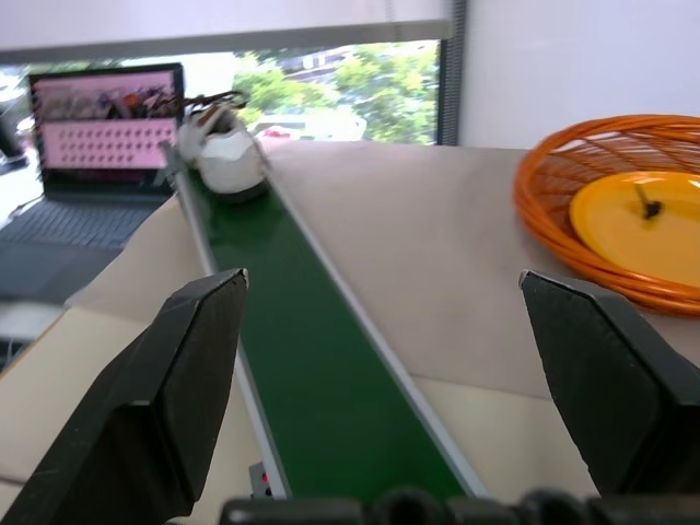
the shoe at <214, 141> width across - 2.5 inches.
the shoe at <214, 141> estimated length - 4.2 inches.
the shoe at <214, 141> camera range - 16.4 inches.
